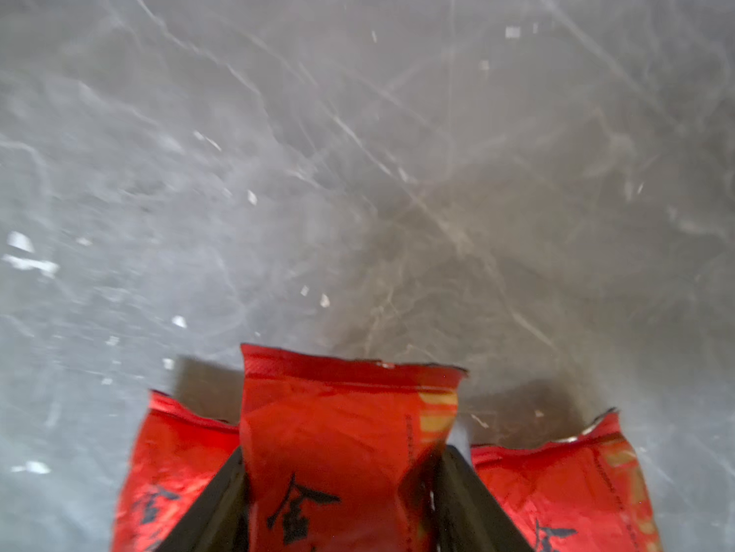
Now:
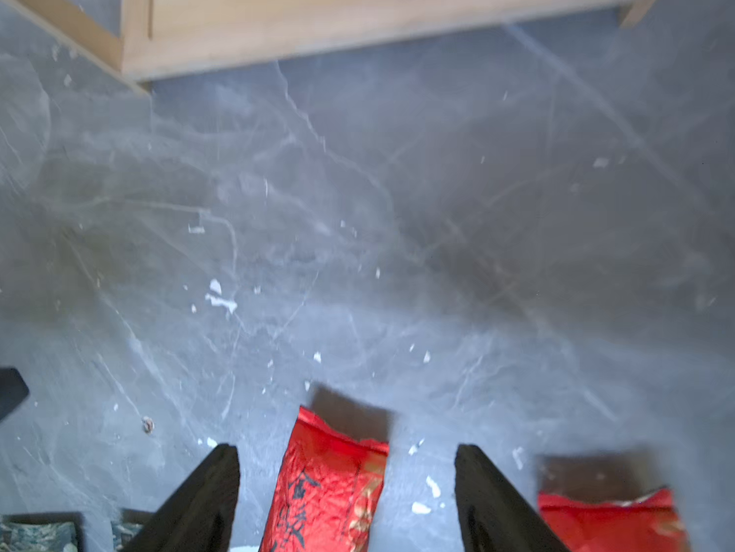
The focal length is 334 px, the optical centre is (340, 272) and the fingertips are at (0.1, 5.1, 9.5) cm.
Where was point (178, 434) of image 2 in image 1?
out of view
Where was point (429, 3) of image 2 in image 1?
out of view
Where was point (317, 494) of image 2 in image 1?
[177, 511]
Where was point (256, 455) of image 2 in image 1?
[104, 471]
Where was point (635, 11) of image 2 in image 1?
out of view
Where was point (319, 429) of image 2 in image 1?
[183, 418]
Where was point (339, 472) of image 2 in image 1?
[209, 473]
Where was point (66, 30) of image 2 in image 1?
out of view
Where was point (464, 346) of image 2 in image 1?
[370, 279]
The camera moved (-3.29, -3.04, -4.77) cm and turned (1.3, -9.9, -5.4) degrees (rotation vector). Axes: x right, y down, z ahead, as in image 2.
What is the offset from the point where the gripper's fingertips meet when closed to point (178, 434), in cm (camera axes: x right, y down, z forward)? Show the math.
Match in image 1: out of view, so can't triangulate
Depth by eye ~ 22.6 cm
Right of the camera ~ -11.0 cm
Down from the camera ~ 10.2 cm
From the fingertips = (right, down, depth) - fingertips = (-11.0, 10.2, 22.6) - (0.1, 5.1, 9.5) = (-11.1, 5.1, 13.1) cm
Is that point where the fingertips would close? no
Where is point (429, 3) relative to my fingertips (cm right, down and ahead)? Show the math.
Match in image 1: out of view, so can't triangulate
Depth by eye ~ 17.8 cm
Right of the camera ~ 4.8 cm
Down from the camera ~ -13.4 cm
From the fingertips = (right, down, depth) - fingertips = (4.8, -13.4, 17.8) - (0.1, 5.1, 9.5) = (4.7, -18.5, 8.3) cm
Is that point where the fingertips would close? no
